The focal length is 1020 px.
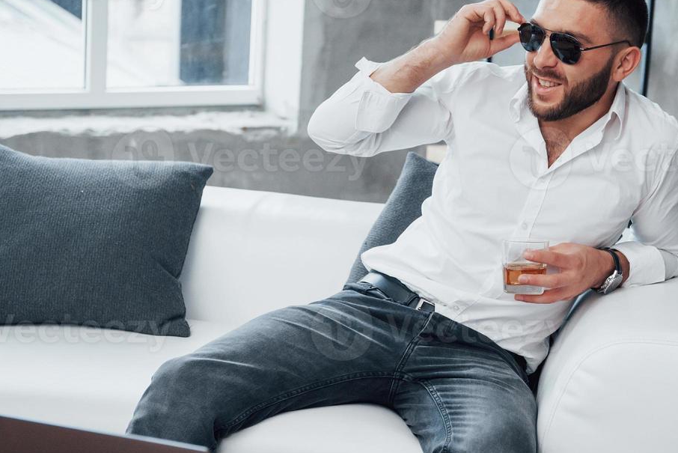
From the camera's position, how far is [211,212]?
7.67ft

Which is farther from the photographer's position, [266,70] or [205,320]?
[266,70]

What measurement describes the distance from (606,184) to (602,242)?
0.38 ft

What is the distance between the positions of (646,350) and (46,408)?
3.50ft

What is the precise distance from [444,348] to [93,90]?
87.6 inches

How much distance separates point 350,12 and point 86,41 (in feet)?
3.12

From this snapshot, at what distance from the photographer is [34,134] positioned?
345 cm

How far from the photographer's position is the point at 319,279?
2278 millimetres

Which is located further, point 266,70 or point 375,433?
point 266,70

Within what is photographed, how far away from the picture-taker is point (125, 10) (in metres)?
3.69

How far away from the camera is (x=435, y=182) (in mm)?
2057

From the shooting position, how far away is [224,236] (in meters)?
2.32

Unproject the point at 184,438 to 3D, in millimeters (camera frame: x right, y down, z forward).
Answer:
(-245, 336, 1660)

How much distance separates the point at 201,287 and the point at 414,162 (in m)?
0.56

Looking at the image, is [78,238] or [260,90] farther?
[260,90]

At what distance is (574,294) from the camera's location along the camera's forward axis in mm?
1787

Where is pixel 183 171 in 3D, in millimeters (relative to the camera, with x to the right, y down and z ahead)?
(-343, -121, 2282)

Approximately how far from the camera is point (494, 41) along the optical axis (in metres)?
1.97

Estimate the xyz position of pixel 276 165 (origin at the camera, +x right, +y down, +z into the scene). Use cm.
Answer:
(-23, -23, 379)

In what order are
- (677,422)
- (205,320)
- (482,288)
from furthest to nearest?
(205,320) > (482,288) > (677,422)

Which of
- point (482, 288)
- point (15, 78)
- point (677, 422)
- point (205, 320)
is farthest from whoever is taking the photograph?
point (15, 78)

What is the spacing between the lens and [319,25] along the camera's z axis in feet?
12.2

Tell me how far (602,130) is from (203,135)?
2013mm
